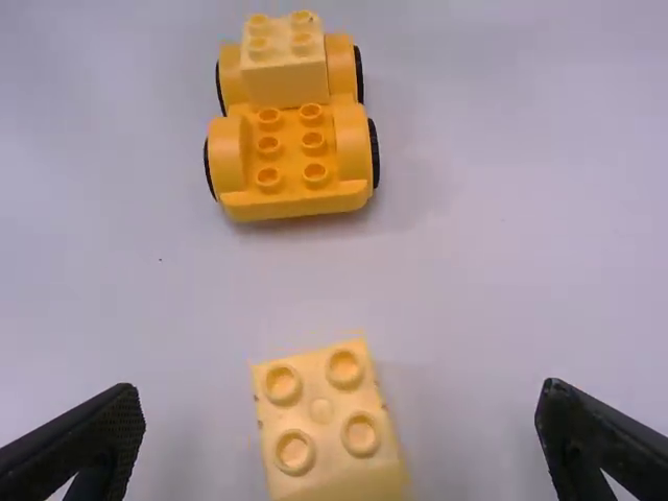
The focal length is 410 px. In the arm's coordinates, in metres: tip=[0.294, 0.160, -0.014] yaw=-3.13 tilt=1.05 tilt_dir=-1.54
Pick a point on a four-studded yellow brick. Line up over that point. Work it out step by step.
Four-studded yellow brick: at (334, 475)
Spot straight below the gripper: (339, 411)
Offset right in the picture ~ -0.001 m
Offset up in the picture ~ -0.014 m
Picture right, in the arm's axes = (cos(yaw), sin(yaw)) = (cos(-3.13), sin(-3.13)) = (-1.000, -0.012)
Picture up, in the arm's axes = (-sin(yaw), cos(yaw)) = (0.012, -1.000)
Move = offset right * picture right + offset up * picture up = -0.001 * (-1.000, -0.012) + (-0.014) * (0.012, -1.000) = (0.001, 0.014) m
New position = tip + move = (0.294, 0.160) + (0.001, 0.014) = (0.295, 0.174) m
Length of the move = sqrt(0.001**2 + 0.014**2) = 0.014 m
Lined up to begin with (within 0.02 m)? 0.014 < 0.02, so yes
